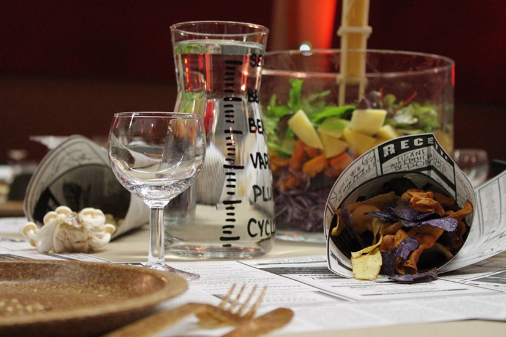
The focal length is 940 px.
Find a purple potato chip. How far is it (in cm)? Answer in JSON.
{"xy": [435, 223], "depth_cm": 72.3}
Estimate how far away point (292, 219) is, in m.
0.954
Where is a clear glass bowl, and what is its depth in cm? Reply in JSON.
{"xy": [336, 123], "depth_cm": 91.5}
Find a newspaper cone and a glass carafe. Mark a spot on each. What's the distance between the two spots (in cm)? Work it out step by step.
Newspaper cone: pixel (387, 168), depth ≈ 76.9 cm
Glass carafe: pixel (229, 142), depth ≈ 83.5 cm
Offset across the image ≈ 13.4 cm
Depth offset = 83.5 - 76.9 = 6.6 cm
Straight-line distance = sqrt(offset across the image^2 + depth offset^2) = sqrt(13.4^2 + 6.6^2) = 14.9 cm
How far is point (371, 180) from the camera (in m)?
0.777
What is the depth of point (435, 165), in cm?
77.1
